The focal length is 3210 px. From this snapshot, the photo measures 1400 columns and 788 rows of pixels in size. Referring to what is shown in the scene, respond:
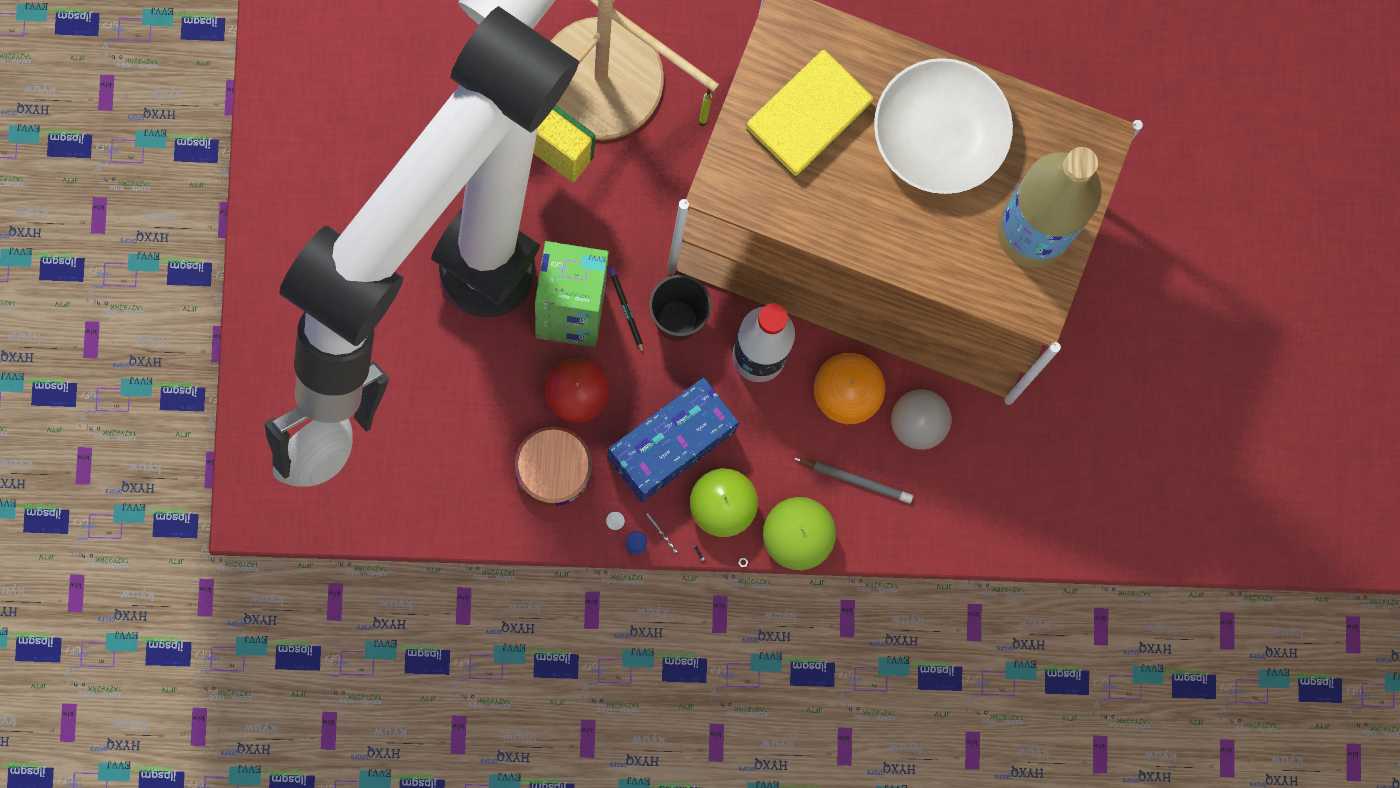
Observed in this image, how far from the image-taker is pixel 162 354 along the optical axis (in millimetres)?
4324

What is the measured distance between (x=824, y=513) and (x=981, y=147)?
1.530 ft

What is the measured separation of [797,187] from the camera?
328.7 cm

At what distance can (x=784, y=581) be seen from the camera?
14.151 feet

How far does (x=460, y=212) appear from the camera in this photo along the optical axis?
346.2 centimetres

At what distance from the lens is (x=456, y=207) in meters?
3.611

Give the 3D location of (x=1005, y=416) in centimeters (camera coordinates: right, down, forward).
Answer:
(34.3, 2.5, 360.1)

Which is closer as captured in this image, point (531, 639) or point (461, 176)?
point (461, 176)

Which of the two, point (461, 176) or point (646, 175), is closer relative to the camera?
point (461, 176)

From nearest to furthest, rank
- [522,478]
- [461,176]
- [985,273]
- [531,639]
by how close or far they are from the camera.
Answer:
[461,176] → [985,273] → [522,478] → [531,639]

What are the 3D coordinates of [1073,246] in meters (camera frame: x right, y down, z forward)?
(0.383, -0.151, 3.291)

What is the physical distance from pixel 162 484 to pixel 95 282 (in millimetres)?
291

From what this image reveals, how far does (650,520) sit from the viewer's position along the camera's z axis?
356.0 centimetres

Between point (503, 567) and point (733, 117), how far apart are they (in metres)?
1.166

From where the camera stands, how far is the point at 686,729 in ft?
14.025

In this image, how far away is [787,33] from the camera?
331.3 centimetres

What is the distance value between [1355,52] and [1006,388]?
57.1cm

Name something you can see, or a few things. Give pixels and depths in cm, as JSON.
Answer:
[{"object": "can", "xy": [553, 466], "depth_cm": 353.2}, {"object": "bowl", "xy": [317, 453], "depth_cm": 328.8}]
